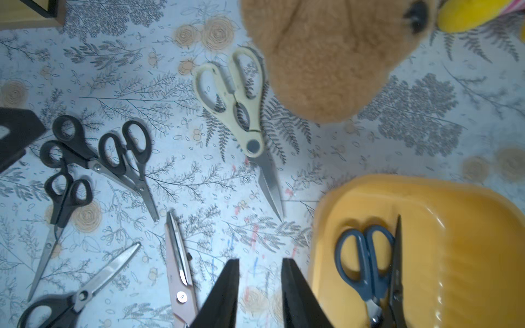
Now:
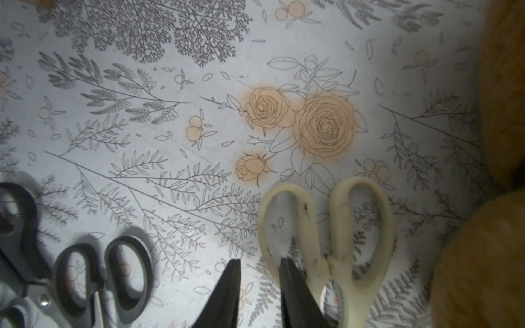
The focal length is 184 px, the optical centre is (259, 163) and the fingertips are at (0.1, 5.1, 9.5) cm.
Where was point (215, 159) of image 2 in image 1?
[167, 70]
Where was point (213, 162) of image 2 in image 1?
[166, 71]
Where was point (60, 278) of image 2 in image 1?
[103, 155]
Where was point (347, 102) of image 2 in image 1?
[226, 18]
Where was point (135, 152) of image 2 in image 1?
[125, 81]
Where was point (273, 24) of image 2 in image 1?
out of view
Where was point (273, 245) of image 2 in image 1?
[208, 100]
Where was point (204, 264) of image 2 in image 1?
[175, 123]
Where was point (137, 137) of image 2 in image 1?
[124, 73]
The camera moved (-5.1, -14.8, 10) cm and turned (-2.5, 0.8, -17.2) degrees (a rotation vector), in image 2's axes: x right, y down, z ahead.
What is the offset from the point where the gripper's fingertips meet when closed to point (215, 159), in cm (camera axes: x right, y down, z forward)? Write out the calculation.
Same point in image 1: (167, 70)
Lens distortion: small, but non-square pixels can throw off triangulation
Estimated depth ≈ 12.5 cm
Right of the camera = (x - centre x) * depth / focal length = (215 - 259) * 12.5 / 184 = -3.0 cm
Down from the camera = (y - centre y) * depth / focal length = (159 - 163) * 12.5 / 184 = -0.3 cm
From the fingertips = (right, down, depth) - fingertips = (-3.0, -0.3, 12.5) - (0.1, 5.1, 9.5) = (-3.1, -5.4, 3.0) cm
Would the fingertips close on that exact spot? no
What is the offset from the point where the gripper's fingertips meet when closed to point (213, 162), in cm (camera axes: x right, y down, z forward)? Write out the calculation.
Same point in image 1: (166, 71)
Lens distortion: small, but non-square pixels can throw off triangulation
Estimated depth ≈ 12.5 cm
Right of the camera = (x - centre x) * depth / focal length = (213 - 259) * 12.5 / 184 = -3.1 cm
Down from the camera = (y - centre y) * depth / focal length = (162 - 163) * 12.5 / 184 = -0.1 cm
From the fingertips = (right, down, depth) - fingertips = (-3.1, -0.1, 12.5) - (0.1, 5.1, 9.5) = (-3.2, -5.2, 3.0) cm
Would the fingertips close on that exact spot? no
